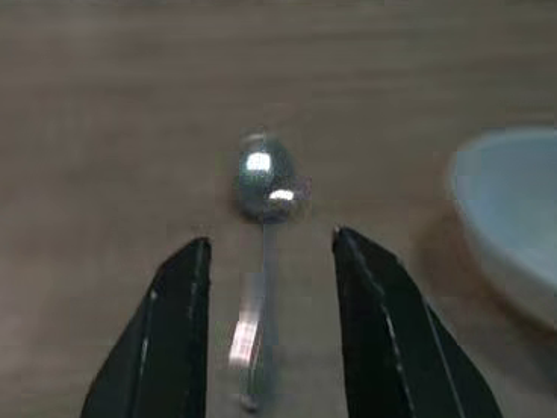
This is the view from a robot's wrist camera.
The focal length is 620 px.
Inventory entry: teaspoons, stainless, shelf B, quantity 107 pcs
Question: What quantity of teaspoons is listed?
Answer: 107 pcs

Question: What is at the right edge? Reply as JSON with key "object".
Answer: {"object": "bowl"}

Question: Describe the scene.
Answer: A shiny metal spoon lies on a brownish, wood-like surface between two dark gripper fingers. Part of a pale bowl shows at the right edge. The image is somewhat blurry.

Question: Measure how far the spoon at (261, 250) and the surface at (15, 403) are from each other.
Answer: 13.7 centimeters

